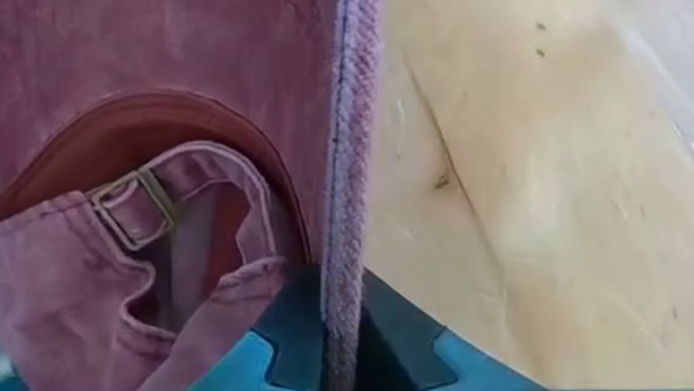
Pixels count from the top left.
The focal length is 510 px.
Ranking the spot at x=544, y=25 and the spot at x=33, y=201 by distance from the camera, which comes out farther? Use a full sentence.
Comparing the spot at x=33, y=201 and the spot at x=544, y=25, the more distant object is the spot at x=33, y=201.

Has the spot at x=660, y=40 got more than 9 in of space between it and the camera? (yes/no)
No

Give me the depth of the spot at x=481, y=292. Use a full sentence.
The estimated depth of the spot at x=481, y=292 from the camera is 5.2 in.

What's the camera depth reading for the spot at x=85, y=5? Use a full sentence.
From the lens, the spot at x=85, y=5 is about 5.6 in away.

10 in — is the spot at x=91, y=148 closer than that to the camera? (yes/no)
Yes

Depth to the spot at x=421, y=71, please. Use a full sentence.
The picture puts the spot at x=421, y=71 at a depth of 5.5 in.

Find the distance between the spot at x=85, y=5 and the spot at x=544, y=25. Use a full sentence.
From the spot at x=85, y=5 to the spot at x=544, y=25 it is 4.9 in.

